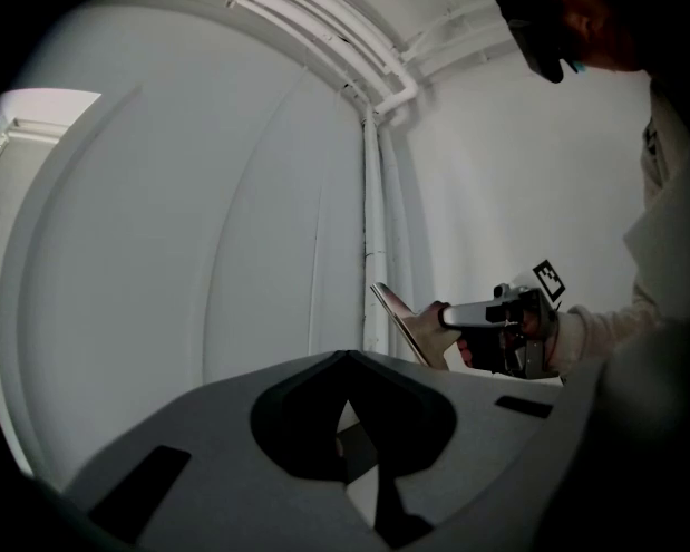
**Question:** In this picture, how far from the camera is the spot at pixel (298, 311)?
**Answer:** About 47.5 centimetres.

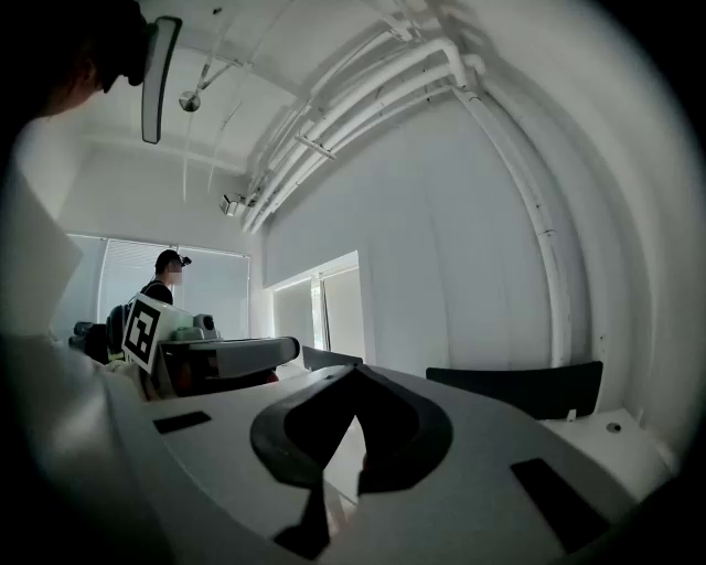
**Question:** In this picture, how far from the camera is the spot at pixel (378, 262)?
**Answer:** About 115.8 centimetres.

